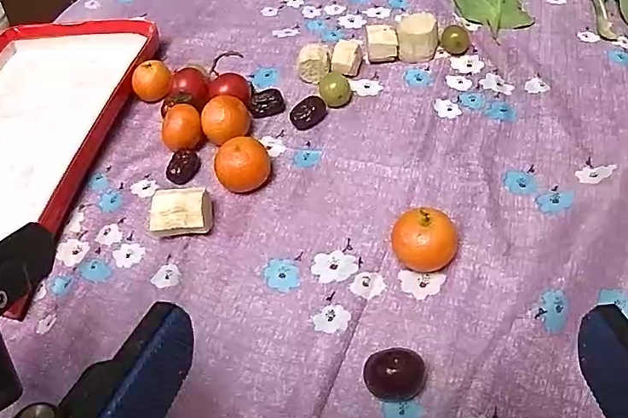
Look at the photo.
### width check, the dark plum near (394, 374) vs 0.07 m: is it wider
nope

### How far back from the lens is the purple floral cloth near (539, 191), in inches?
12.8

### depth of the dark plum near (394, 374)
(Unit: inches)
8.9

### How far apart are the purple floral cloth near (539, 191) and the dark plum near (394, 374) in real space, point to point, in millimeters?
158

